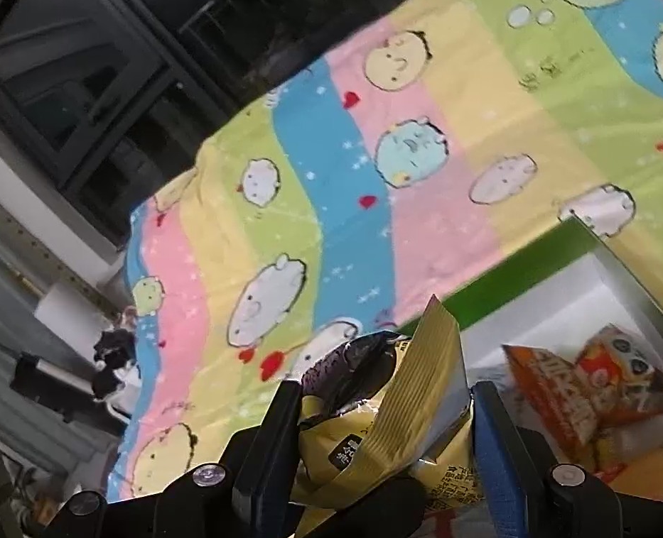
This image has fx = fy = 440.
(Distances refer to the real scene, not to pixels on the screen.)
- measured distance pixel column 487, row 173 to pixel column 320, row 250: 26 centimetres.
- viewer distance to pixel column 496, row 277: 27 centimetres.
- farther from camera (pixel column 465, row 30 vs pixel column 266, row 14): Pixel column 266, row 14.
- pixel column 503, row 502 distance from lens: 8 centimetres.
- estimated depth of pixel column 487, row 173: 47 centimetres.
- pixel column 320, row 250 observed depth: 63 centimetres.
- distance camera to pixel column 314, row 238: 66 centimetres.
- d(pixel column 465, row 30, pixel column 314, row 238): 37 centimetres.
